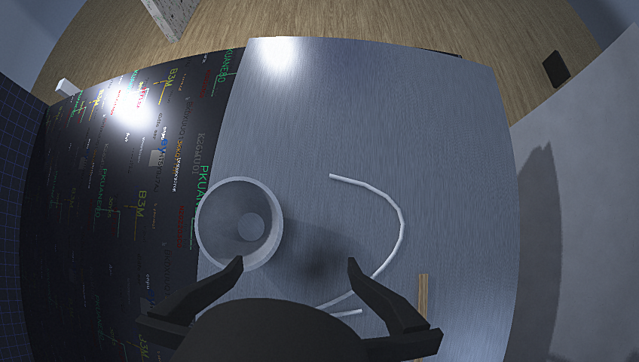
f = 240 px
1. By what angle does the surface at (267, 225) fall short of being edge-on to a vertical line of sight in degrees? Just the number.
37
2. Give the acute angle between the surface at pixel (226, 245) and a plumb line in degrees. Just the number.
31
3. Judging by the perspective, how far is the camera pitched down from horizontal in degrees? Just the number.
76
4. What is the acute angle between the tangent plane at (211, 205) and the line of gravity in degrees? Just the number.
22
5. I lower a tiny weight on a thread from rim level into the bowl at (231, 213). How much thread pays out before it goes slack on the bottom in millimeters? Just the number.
44
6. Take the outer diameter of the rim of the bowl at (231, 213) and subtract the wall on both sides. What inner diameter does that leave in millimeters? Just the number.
79
